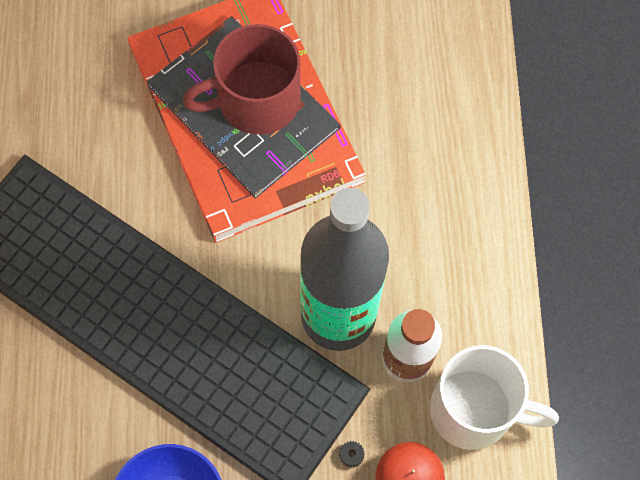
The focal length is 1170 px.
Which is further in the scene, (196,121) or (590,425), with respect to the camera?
(590,425)

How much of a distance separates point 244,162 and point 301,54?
0.469 feet

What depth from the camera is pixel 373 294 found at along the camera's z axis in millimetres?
1016

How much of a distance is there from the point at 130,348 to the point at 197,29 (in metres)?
0.355

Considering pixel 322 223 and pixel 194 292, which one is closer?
pixel 322 223

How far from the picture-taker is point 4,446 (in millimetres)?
1128

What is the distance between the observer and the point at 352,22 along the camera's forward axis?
1.289m

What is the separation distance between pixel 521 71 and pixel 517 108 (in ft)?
2.914

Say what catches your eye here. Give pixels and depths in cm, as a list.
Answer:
- gear (351,448): 112.0 cm
- bottle (411,345): 105.9 cm

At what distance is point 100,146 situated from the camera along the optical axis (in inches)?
48.62

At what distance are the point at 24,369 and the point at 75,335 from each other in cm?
6.1

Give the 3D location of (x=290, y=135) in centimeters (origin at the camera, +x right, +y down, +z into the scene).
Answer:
(-3.0, -10.8, 120.7)

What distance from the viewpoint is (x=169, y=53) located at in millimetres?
1249

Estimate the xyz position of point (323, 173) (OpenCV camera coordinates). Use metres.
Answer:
(0.004, -0.068, 1.205)

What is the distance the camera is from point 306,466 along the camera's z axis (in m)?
1.112

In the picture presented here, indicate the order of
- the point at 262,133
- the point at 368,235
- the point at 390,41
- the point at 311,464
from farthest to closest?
the point at 390,41, the point at 262,133, the point at 311,464, the point at 368,235

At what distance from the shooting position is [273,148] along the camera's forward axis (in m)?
1.202

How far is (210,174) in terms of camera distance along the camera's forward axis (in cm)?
120.3
